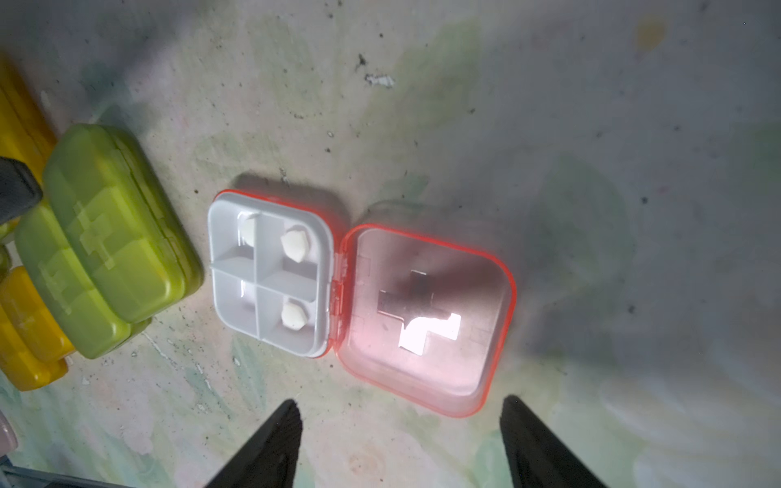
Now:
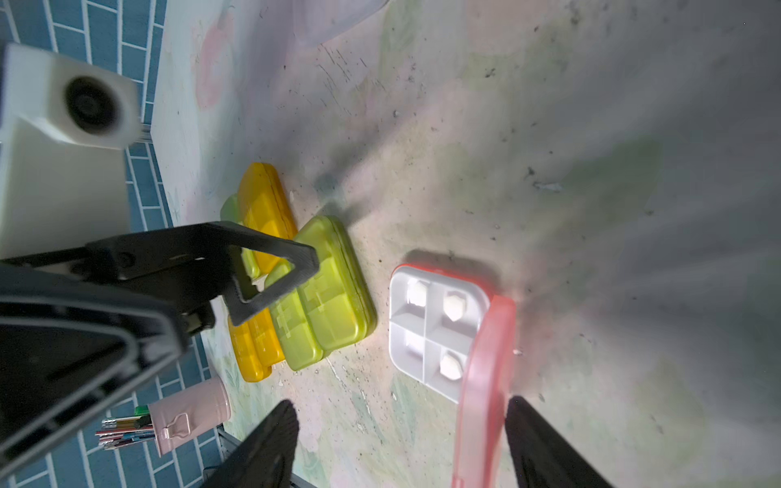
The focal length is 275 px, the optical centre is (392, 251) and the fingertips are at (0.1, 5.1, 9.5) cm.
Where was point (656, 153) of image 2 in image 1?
[476, 41]
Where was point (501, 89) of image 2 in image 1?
out of view
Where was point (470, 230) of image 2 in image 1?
[302, 141]
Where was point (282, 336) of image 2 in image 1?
[59, 313]
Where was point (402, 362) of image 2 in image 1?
[234, 319]
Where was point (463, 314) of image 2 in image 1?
[307, 253]
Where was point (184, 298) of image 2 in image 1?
out of view
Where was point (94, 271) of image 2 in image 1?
out of view
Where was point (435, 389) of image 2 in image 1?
[273, 343]
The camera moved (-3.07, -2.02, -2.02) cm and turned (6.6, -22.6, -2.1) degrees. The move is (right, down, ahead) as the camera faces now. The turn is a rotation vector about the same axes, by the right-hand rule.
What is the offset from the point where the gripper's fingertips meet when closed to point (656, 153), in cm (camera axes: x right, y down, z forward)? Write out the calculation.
Match in image 1: (476, 41)
Lens distortion: small
Without the rotation = (476, 41) rotated by (-6.6, 22.6, 2.1) degrees = (613, 52)
Parallax in y = 52 − 153 = -101 px
Pixels from centre = 52 − 251 = -199 px
Depth = (focal length × move down − pixels from centre × move ahead) ÷ parallax = (275 × (-2.02) − (-199) × (-2.02)) ÷ (-101) = (-555.5 − 401.98) ÷ (-101) = -957.48 ÷ (-101) = 9.5 cm
Right of the camera ≈ 9.1 cm
Down from the camera ≈ -3.2 cm
From the fingertips = (right, down, depth) − fingertips = (9.1, -3.2, 9.5) − (0.1, 5.1, 9.5) = (9.0, -8.3, 0.0) cm
Is that point where the fingertips would close? no
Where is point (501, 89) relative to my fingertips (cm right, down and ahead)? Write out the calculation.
Match in image 1: out of view, so can't triangulate
Depth by eye ≈ 12.9 cm
Right of the camera ≈ 5.1 cm
Down from the camera ≈ -7.1 cm
From the fingertips = (right, down, depth) − fingertips = (5.1, -7.1, 12.9) − (0.1, 5.1, 9.5) = (5.0, -12.2, 3.4) cm
Is that point where the fingertips would close? no
